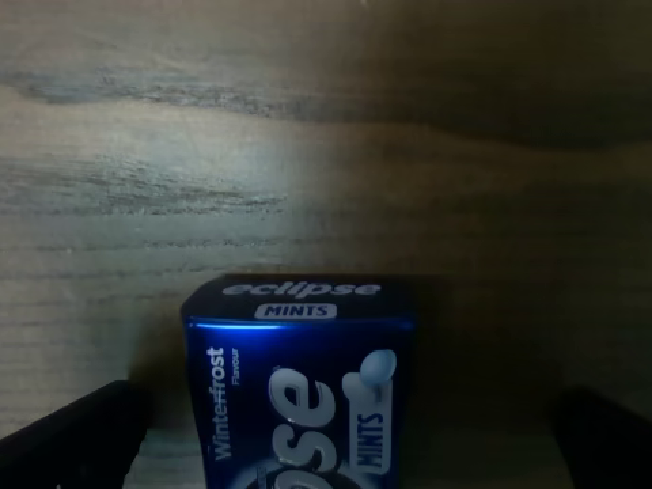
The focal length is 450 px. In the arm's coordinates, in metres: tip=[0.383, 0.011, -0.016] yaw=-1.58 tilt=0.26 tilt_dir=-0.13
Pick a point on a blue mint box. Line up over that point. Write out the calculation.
Blue mint box: at (303, 387)
Going straight down, the gripper lands at: (354, 385)
Gap right in the picture ≈ -0.009 m
Gap up in the picture ≈ 0.013 m
Picture right, in the arm's axes = (cos(yaw), sin(yaw)) = (cos(-1.58), sin(-1.58)) = (-0.009, -1.000)
Picture up, in the arm's axes = (-sin(yaw), cos(yaw)) = (1.000, -0.009)
Move = gap right * picture right + gap up * picture up = -0.009 * (-0.009, -1.000) + 0.013 * (1.000, -0.009) = (0.013, 0.009) m
Goal = tip + move = (0.383, 0.011) + (0.013, 0.009) = (0.396, 0.020) m
Distance to move = sqrt(0.013^2 + 0.009^2) = 0.016 m
Already lined up (within 0.02 m)? 0.016 < 0.02, so yes
